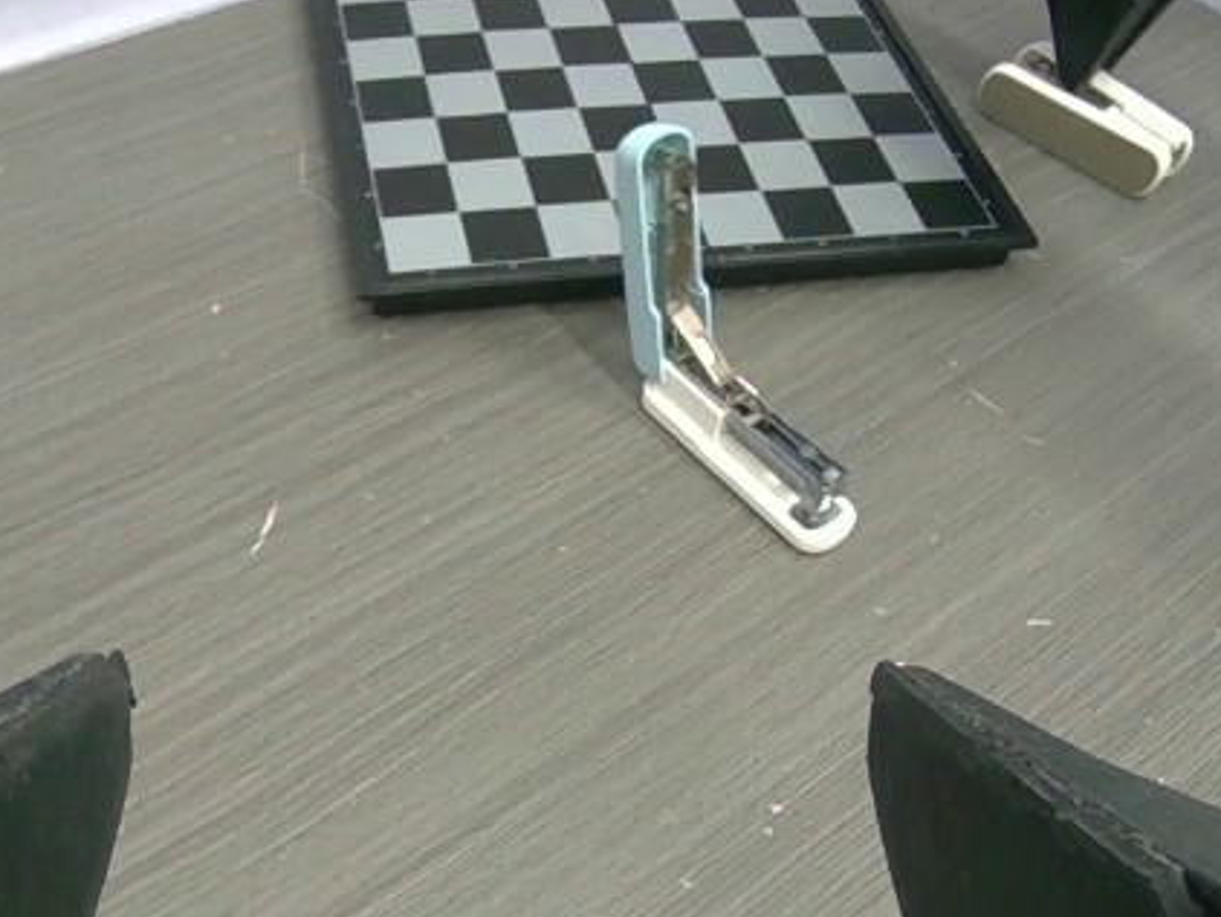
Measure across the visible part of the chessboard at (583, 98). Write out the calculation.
Physical size ≈ 31.4 cm
Endpoints: (327, 120), (924, 71)
Apparent size = √((924 − 327)² + (120 − 71)²) = 599 px
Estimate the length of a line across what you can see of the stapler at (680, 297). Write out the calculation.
Physical size ≈ 16.1 cm
Endpoints: (616, 157), (792, 544)
Apparent size = √((792 − 616)² + (544 − 157)²) = 425 px
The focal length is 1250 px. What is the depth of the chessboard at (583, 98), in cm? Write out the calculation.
Distance = focal length × physical size ÷ apparent size = 1250 × 31.4 ÷ 599 = 65.5 cm
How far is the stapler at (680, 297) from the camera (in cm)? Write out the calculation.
Distance = focal length × physical size ÷ apparent size = 1250 × 16.1 ÷ 425 = 47.4 cm
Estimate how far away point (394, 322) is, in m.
0.547
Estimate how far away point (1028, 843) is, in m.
0.103
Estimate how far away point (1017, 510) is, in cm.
50.6
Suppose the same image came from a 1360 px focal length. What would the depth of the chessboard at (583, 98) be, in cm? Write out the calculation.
Distance = focal length × physical size ÷ apparent size = 1360 × 31.4 ÷ 599 = 71.3 cm
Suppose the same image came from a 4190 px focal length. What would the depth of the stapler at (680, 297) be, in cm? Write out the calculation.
Distance = focal length × physical size ÷ apparent size = 4190 × 16.1 ÷ 425 = 158.7 cm
